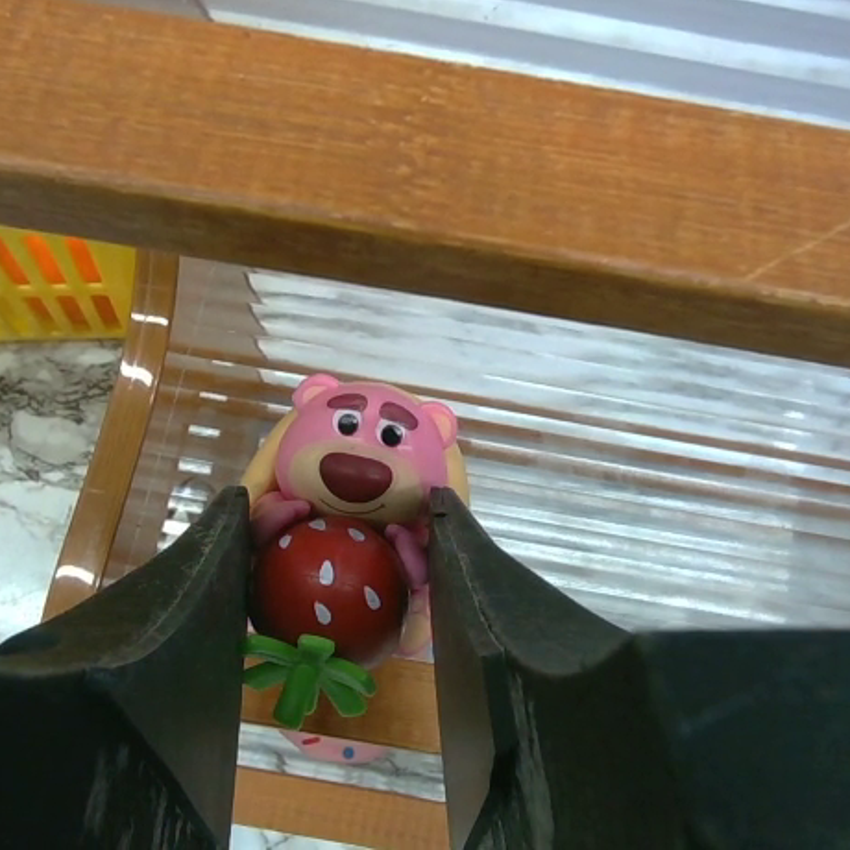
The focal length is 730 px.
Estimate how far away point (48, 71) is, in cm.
6.1
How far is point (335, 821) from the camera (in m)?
0.28
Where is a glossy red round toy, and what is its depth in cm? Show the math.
Position in the image: (327, 581)
Endpoints: (316, 634), (353, 520)
Apparent size = sqrt((353 - 316)^2 + (634 - 520)^2) = 120 px
Real size ≈ 2.2 cm
Depth = focal length * real size / apparent size = 730 * 2.2 / 120 = 13.4 cm
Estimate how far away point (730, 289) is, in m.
0.06
